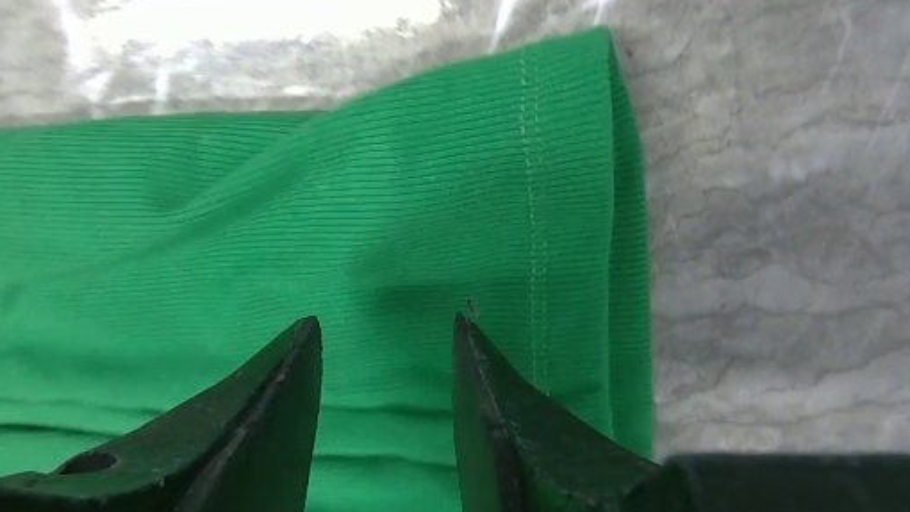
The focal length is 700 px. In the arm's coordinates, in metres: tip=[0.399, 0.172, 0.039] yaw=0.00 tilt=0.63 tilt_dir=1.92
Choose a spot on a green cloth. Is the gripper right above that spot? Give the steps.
Green cloth: at (40, 288)
Where the gripper would land: (406, 305)
Offset right in the picture ≈ -0.103 m
Offset up in the picture ≈ -0.003 m
Picture right, in the arm's axes = (cos(yaw), sin(yaw)) = (cos(0.00), sin(0.00)) = (1.000, 0.000)
Picture up, in the arm's axes = (-sin(yaw), cos(yaw)) = (0.000, 1.000)
Move = offset right × picture right + offset up × picture up = -0.103 × (1.000, 0.000) + (-0.003) × (0.000, 1.000) = (-0.103, -0.003) m
Target = tip + move = (0.399, 0.172) + (-0.103, -0.003) = (0.296, 0.169) m
Distance to move = √((-0.103)² + (-0.003)²) = 0.103 m
Lined up (within 0.02 m)? 0.103 ≥ 0.02, so no
